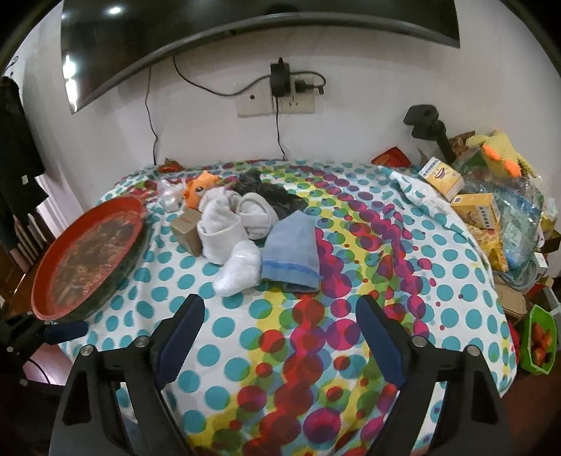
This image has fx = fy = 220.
**Question:** What distance is the spot at pixel (215,148) from the camera at in inches?
**Answer:** 19.6

**Question:** The spot at pixel (303,188) is how far from the camera in inches?
**Answer:** 15.3

**Question:** Depth check: is the spot at pixel (267,317) in front of the spot at pixel (167,114) from the camera's point of view?
**Answer:** yes

**Question:** Report the point-to-point distance between the spot at pixel (303,188) and the spot at pixel (448,209). Report lengths in inches.
**Answer:** 10.3

**Question:** How far back from the lens is the spot at pixel (208,274) in inches?
**Answer:** 10.3

**Question:** What's the z-distance of the spot at pixel (448,209) from the camera in inches?
**Answer:** 10.6

**Question:** Check whether the distance from the camera to the spot at pixel (391,279) exceeds 20 inches.
**Answer:** no

**Question:** Measure the straight-line distance from the spot at pixel (208,274) to the spot at pixel (215,148). Report lengths in inches.
**Answer:** 14.4

